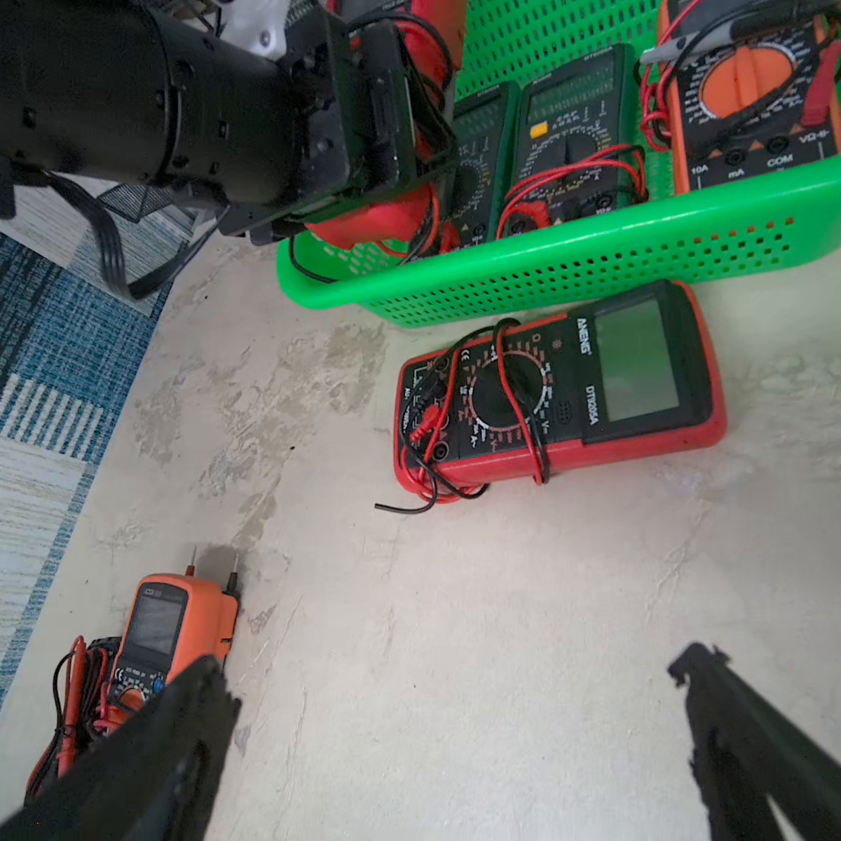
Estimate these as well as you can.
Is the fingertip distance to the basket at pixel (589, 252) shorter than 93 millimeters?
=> no
